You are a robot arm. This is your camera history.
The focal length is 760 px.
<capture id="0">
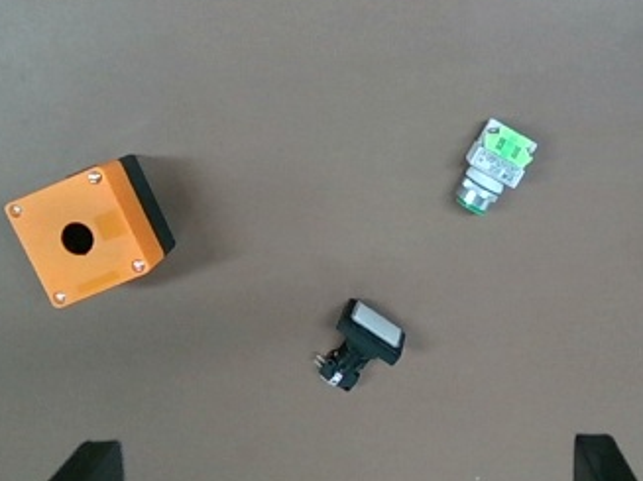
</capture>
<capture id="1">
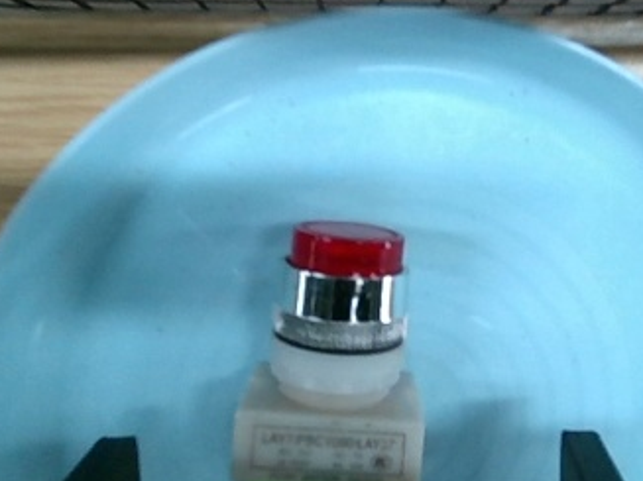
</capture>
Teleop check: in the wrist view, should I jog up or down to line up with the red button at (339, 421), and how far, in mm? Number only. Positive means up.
+13
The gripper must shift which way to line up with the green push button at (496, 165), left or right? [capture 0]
right
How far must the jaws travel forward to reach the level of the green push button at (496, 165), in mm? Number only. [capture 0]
364
